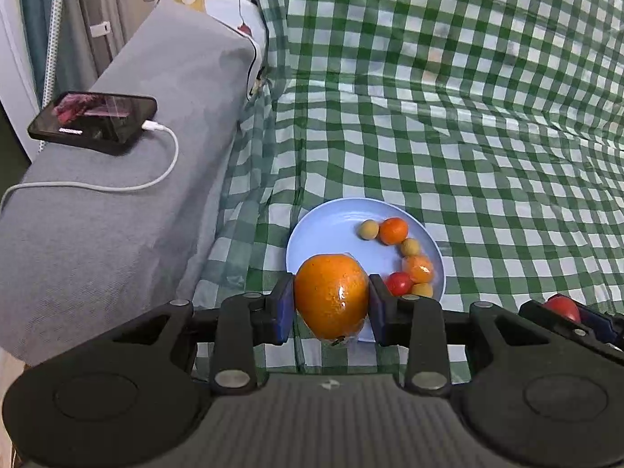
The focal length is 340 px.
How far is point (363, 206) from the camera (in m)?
0.46
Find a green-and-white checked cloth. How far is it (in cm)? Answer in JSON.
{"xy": [455, 73], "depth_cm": 67.6}
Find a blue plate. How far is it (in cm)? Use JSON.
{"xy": [328, 229], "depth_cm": 43.4}
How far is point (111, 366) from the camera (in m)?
0.06
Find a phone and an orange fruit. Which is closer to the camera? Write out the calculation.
Phone: at (103, 122), depth ≈ 27.2 cm
Orange fruit: at (331, 284), depth ≈ 13.0 cm
Depths: 13.0 < 27.2
Closer to the camera: orange fruit
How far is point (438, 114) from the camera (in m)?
0.64
